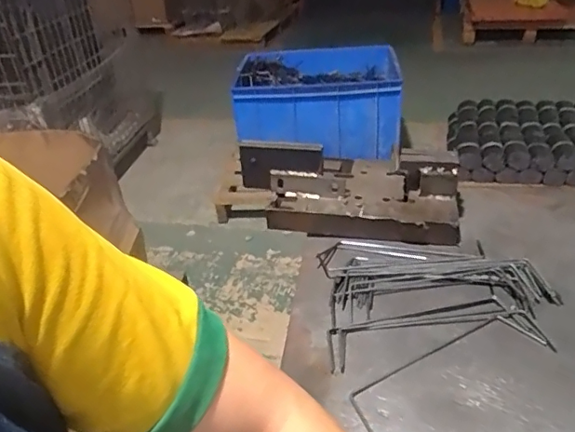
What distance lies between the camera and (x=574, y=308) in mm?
573

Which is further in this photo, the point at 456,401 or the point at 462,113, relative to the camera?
the point at 462,113

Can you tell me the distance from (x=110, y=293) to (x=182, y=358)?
5.1 centimetres

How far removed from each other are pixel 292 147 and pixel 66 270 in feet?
1.757

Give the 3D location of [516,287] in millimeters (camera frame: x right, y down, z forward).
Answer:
(266, 83, 607)

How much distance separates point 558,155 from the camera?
6.636ft

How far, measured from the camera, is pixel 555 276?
2.024ft

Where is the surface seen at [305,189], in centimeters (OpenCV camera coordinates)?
(2.6, -3.9, 76.3)

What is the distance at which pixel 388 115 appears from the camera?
2225mm

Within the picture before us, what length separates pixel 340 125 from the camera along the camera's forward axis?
87.33 inches

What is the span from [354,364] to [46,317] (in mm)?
368

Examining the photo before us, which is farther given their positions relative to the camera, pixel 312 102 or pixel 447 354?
pixel 312 102

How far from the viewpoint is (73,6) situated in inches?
92.32

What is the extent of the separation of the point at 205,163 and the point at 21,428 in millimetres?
2507

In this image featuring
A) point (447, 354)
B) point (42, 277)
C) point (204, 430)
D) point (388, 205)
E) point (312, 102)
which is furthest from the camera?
point (312, 102)

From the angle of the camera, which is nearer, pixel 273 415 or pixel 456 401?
pixel 273 415

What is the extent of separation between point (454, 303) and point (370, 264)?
0.114 m

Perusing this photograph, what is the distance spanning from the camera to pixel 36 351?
22.5cm

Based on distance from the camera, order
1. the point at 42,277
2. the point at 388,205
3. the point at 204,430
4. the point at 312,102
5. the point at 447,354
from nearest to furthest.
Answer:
1. the point at 42,277
2. the point at 204,430
3. the point at 447,354
4. the point at 388,205
5. the point at 312,102

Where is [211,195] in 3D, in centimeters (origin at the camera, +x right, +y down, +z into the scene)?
(-34.6, -9.6, 239.1)

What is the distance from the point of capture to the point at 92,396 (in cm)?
24.5

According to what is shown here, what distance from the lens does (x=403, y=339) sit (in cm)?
56.3

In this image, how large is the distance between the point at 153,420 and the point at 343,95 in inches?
79.39
